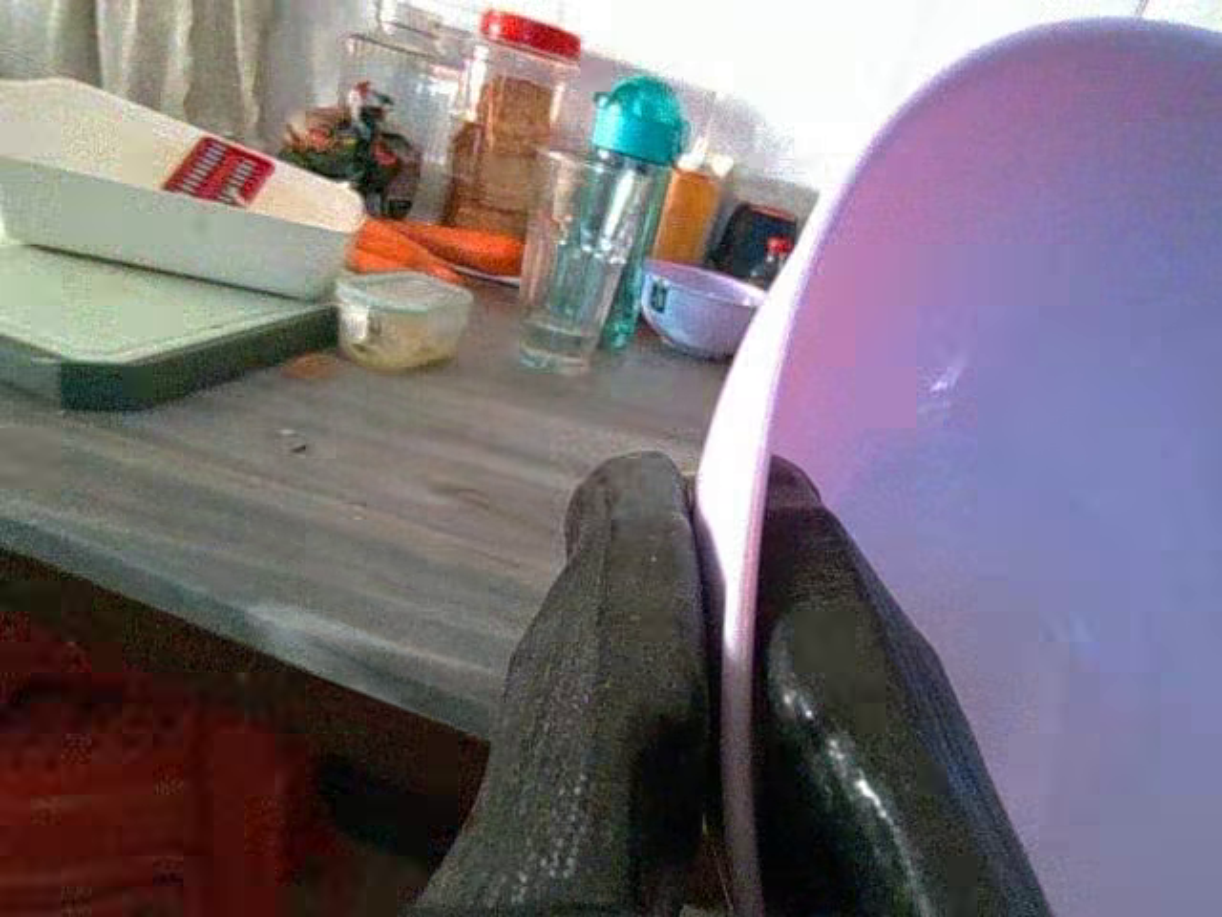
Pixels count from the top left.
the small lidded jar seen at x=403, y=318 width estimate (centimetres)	7.9
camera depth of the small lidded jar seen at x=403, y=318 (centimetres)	45.5
